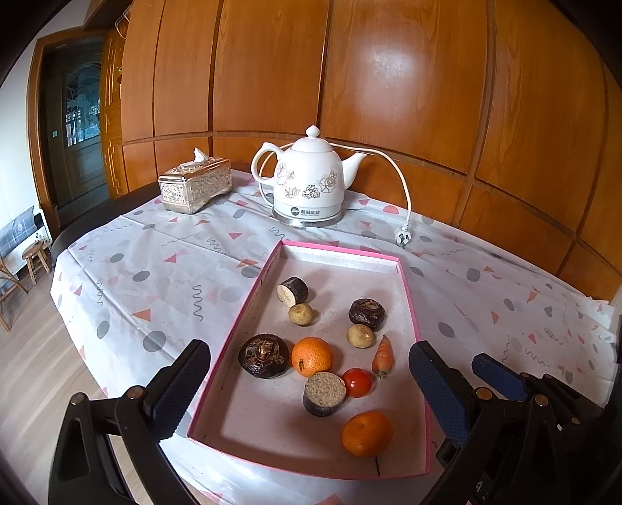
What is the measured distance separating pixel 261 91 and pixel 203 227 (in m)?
0.411

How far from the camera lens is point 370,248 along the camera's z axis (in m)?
0.389

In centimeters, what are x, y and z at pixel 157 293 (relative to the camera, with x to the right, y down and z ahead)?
(-20.9, 3.1, 28.2)

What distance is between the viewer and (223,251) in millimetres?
374

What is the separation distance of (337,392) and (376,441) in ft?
0.176

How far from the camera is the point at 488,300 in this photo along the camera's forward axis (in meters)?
0.330

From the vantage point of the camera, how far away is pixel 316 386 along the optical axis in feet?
0.582

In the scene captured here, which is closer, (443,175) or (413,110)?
(413,110)

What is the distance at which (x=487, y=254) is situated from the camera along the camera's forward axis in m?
0.451

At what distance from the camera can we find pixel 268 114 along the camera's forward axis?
1.757 feet

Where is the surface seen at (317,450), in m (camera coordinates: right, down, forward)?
(0.007, 0.146, 0.154)

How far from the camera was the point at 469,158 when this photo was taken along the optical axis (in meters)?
0.398

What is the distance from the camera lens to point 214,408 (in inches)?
6.77

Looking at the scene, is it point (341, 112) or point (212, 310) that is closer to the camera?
point (212, 310)

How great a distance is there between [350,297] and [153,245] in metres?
0.361

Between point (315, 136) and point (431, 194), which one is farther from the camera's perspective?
point (431, 194)

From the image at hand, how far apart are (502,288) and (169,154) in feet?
3.678
